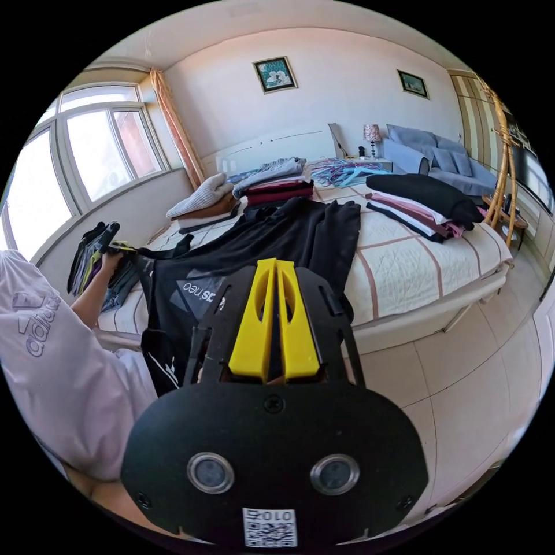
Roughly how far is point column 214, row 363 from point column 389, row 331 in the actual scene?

Estimated: 401 mm.

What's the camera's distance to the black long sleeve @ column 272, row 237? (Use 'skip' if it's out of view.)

It's about 442 mm away.

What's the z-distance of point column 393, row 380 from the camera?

Estimated at 530 mm.

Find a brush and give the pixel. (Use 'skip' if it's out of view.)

skip

